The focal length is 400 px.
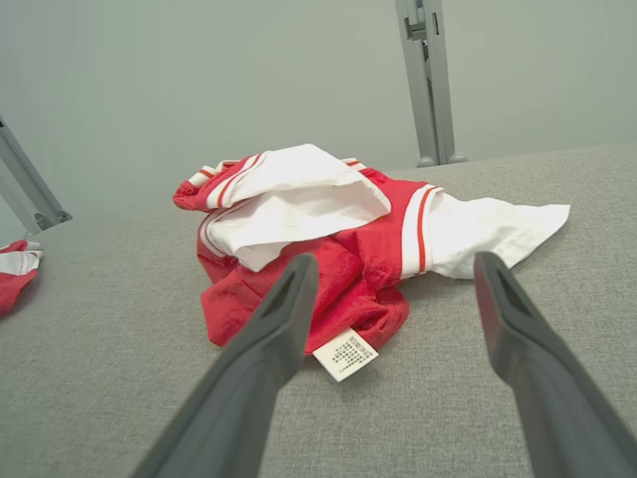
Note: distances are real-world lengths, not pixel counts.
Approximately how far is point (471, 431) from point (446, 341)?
0.055 m

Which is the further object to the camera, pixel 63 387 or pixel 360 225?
pixel 63 387

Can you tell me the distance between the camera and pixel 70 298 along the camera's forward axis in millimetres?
404

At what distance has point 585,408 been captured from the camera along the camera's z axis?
5.9cm

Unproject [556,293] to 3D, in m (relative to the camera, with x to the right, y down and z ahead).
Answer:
(0.149, 0.035, 0.230)

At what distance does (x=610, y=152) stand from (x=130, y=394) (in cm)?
48.2

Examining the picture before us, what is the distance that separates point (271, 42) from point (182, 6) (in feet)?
0.585

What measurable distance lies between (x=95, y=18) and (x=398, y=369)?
93.1cm

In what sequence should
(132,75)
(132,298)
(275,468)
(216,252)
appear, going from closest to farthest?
(275,468) < (216,252) < (132,298) < (132,75)

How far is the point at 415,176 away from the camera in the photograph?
445mm

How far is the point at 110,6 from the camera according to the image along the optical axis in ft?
2.657

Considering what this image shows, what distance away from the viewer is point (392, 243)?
25.5cm

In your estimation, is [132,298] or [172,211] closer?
[132,298]

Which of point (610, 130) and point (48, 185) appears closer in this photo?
point (610, 130)

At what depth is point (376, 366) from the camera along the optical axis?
0.229 m

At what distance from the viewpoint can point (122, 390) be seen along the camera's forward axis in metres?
0.279

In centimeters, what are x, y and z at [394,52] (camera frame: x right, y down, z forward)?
(13.9, -34.2, 70.7)

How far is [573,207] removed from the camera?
0.299m

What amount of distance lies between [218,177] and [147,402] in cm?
15.5

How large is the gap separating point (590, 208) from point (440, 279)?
146 millimetres

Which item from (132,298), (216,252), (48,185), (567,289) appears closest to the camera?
(567,289)

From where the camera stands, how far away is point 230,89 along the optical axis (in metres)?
0.837

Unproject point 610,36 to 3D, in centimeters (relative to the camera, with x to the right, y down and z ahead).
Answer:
(48.1, -33.7, 57.6)
